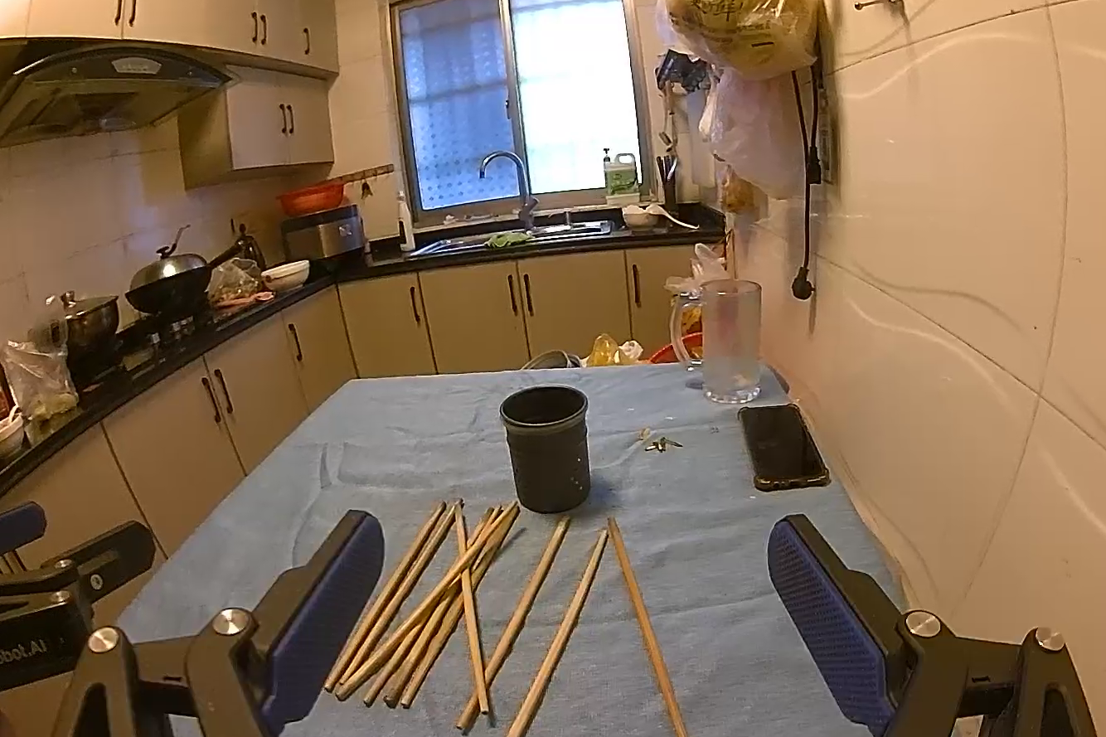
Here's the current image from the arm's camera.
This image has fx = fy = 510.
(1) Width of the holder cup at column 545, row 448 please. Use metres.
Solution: 0.072m
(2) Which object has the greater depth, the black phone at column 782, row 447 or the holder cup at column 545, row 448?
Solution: the black phone
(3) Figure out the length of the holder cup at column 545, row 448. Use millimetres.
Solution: 126mm
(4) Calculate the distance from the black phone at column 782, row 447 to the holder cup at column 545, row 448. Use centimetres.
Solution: 26.3cm
